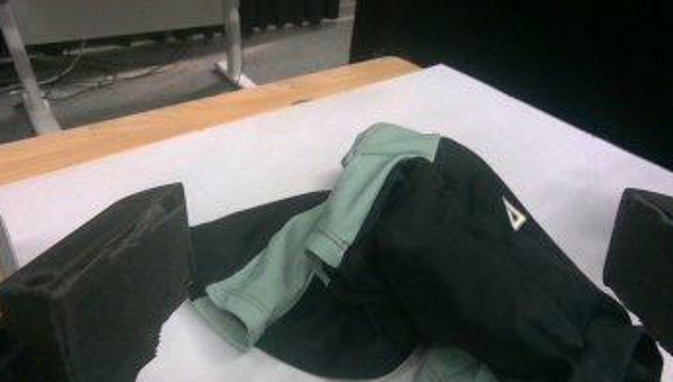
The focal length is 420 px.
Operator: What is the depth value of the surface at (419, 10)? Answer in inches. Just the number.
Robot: 58.0
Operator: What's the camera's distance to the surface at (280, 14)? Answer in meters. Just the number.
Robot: 2.343
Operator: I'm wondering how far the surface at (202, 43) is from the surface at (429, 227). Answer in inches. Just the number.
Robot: 85.9
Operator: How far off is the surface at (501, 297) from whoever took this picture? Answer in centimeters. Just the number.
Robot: 20.1
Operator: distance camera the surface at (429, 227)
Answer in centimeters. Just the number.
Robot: 22.6
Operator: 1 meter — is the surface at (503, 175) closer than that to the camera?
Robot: yep
